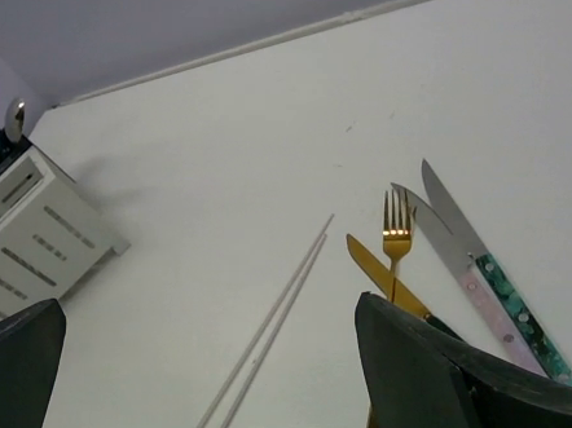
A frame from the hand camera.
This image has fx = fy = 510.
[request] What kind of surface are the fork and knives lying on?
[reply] A plain white surface.
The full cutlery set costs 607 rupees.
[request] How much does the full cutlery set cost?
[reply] The full cutlery set costs 607 rupees.
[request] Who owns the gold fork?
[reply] Can't tell from the photo.
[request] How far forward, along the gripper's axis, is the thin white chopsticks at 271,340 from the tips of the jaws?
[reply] Approximately 13.6 centimetres.
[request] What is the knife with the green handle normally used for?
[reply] It is normally used for cutting food.
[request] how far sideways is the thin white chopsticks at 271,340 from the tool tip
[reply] Close to 4.4 centimetres to the right.
